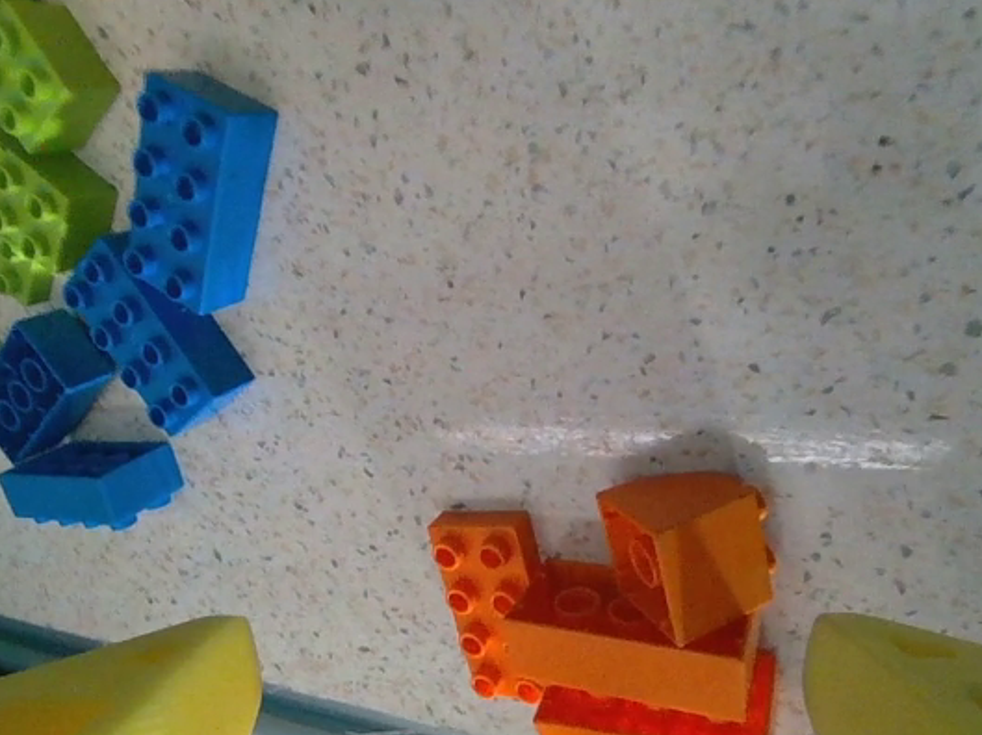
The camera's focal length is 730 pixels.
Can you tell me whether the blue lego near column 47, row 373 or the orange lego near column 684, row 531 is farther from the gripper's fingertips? the blue lego
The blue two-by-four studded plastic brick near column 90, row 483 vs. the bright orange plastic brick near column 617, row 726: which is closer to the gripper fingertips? the bright orange plastic brick
